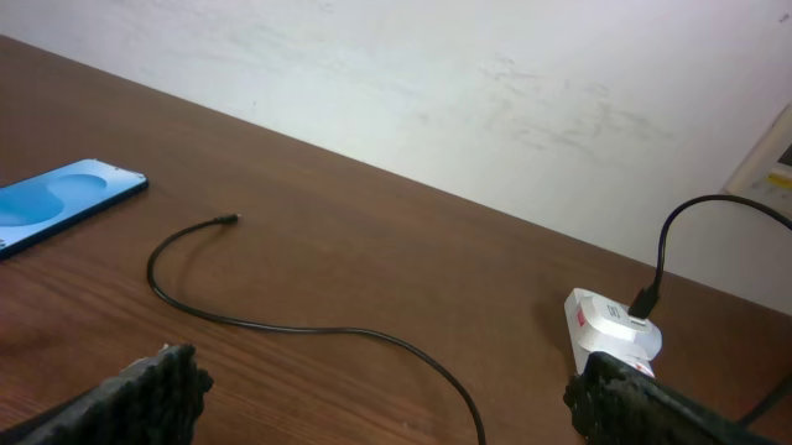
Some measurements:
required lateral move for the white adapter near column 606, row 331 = right
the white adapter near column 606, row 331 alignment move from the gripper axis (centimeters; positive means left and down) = [-18.2, 15.7]
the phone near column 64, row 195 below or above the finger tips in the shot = above
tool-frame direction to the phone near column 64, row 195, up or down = down
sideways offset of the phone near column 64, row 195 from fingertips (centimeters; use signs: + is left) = 30.4
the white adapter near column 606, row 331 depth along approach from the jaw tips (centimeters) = 20.1
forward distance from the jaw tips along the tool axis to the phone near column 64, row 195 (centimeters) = 26.9
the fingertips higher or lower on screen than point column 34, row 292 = lower
